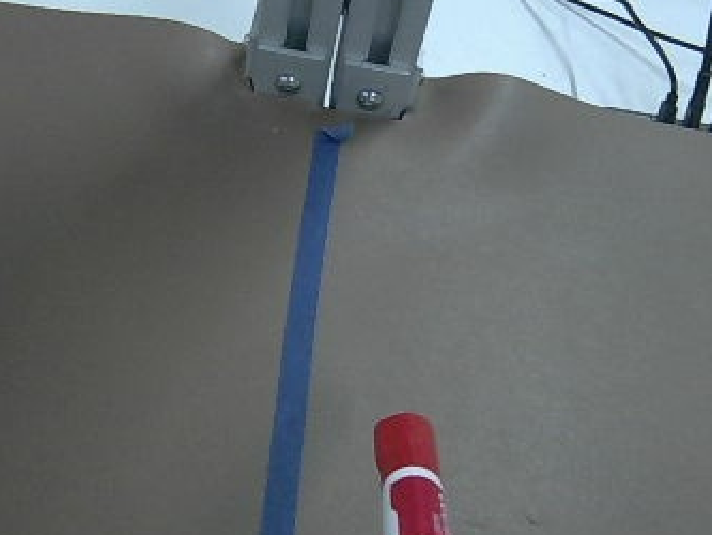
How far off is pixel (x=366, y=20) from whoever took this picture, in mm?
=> Around 369 millimetres.
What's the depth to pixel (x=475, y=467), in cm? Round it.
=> Around 32 centimetres.
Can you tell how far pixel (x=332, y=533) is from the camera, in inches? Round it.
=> Around 12 inches.
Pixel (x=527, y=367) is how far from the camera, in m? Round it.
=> Around 0.34 metres.
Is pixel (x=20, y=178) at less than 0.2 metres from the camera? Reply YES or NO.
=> NO.
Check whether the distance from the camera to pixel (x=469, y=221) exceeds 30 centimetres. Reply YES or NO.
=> YES.
